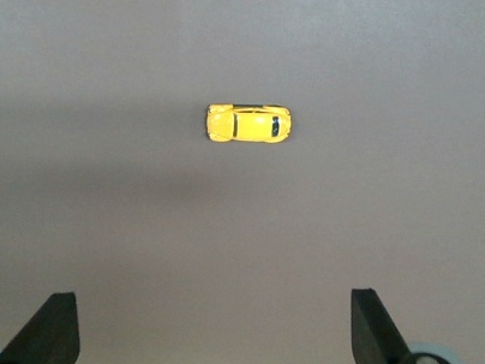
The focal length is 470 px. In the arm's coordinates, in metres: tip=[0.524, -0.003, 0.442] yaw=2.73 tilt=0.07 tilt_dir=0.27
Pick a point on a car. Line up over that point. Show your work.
Car: pixel (249, 124)
Spot straight below the gripper: (252, 123)
Gap right in the image ≈ -0.004 m
Gap up in the image ≈ -0.001 m
Image right, in the arm's axes = (cos(yaw), sin(yaw)) = (cos(2.73), sin(2.73)) = (-0.916, 0.400)
Image up, in the arm's axes = (-sin(yaw), cos(yaw)) = (-0.400, -0.916)
Move = gap right × image right + gap up × image up = -0.004 × (-0.916, 0.400) + (-0.001) × (-0.400, -0.916) = (0.004, -0.001) m
Goal = tip + move = (0.524, -0.003) + (0.004, -0.001) = (0.528, -0.004) m
Distance to move = √(0.004² + (-0.001)²) = 0.004 m
Lined up before the move (within 0.02 m)? 0.004 < 0.02, so yes
